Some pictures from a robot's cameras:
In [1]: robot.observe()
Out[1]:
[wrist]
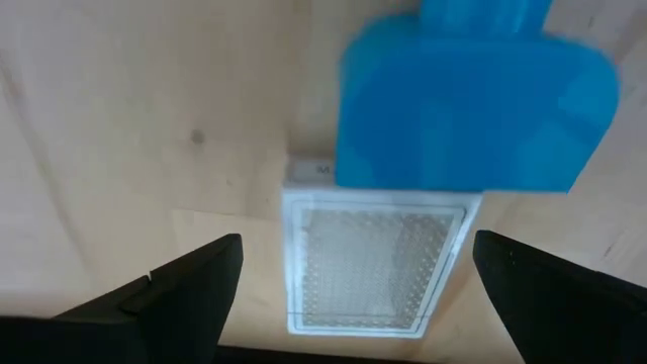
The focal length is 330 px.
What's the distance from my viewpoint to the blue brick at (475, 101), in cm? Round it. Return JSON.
{"answer_cm": 7}

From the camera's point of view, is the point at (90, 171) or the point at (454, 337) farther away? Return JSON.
{"answer": "point at (454, 337)"}

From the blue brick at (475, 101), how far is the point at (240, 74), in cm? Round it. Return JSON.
{"answer_cm": 6}

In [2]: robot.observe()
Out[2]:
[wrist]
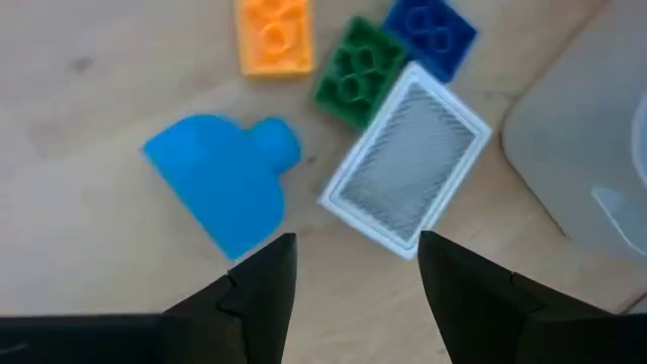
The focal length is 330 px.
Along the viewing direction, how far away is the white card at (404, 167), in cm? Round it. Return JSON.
{"answer_cm": 18}

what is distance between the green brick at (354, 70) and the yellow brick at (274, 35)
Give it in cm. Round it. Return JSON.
{"answer_cm": 4}

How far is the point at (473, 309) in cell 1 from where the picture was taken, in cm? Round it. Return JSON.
{"answer_cm": 18}

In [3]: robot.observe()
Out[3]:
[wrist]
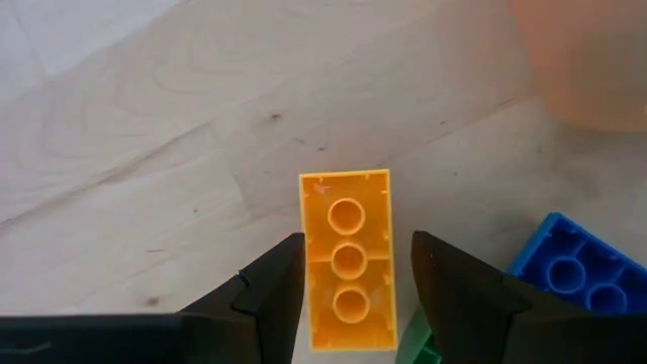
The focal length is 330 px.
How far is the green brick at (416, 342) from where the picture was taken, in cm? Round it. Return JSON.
{"answer_cm": 12}

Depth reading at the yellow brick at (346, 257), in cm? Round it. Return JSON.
{"answer_cm": 11}

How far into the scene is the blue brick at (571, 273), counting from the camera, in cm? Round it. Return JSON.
{"answer_cm": 11}

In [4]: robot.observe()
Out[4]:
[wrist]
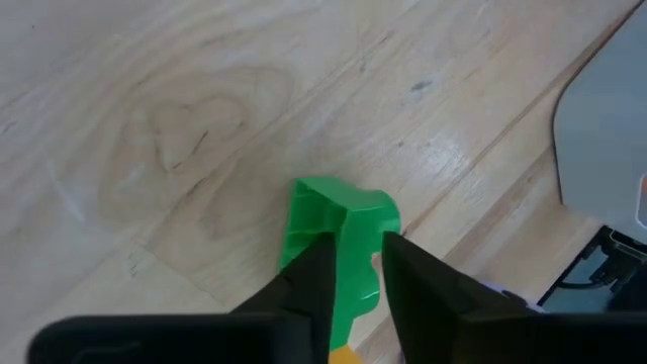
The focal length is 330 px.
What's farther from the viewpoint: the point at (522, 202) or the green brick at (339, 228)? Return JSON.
{"answer": "point at (522, 202)"}

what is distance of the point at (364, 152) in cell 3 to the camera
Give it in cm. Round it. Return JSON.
{"answer_cm": 13}

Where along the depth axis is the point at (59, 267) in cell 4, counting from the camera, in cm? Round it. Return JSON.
{"answer_cm": 9}

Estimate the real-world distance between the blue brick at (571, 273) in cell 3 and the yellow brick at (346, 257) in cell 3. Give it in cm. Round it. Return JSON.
{"answer_cm": 8}

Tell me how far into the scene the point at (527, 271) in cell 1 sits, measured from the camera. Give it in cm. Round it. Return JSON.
{"answer_cm": 8}

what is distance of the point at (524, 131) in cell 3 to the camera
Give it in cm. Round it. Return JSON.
{"answer_cm": 13}

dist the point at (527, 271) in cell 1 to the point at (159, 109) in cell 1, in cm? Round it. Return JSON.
{"answer_cm": 11}

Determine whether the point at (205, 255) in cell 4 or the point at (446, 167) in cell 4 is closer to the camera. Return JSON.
{"answer": "point at (205, 255) in cell 4"}

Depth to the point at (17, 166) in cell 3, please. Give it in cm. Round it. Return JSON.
{"answer_cm": 14}

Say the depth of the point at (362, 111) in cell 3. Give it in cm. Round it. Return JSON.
{"answer_cm": 13}

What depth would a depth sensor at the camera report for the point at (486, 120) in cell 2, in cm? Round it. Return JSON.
{"answer_cm": 21}

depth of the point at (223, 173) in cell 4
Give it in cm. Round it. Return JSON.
{"answer_cm": 11}

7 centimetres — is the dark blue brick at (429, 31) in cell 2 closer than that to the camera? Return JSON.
{"answer": false}

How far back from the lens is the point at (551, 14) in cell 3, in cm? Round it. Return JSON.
{"answer_cm": 12}

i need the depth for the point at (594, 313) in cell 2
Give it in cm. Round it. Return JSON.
{"answer_cm": 5}

